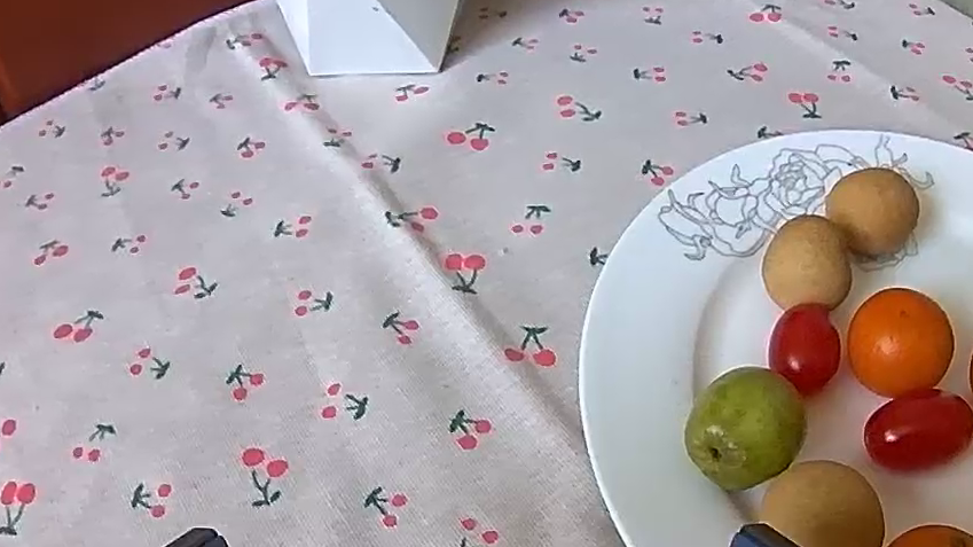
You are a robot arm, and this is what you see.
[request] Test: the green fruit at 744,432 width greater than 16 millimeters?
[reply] Yes
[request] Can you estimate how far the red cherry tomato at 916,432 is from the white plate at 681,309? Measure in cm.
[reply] Estimated: 7.4 centimeters.
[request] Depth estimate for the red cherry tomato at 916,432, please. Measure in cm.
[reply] Roughly 19.4 centimeters from the viewpoint.
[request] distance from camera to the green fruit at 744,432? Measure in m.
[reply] 0.186 meters from the camera.
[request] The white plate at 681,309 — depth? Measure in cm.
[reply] Roughly 23.4 centimeters.
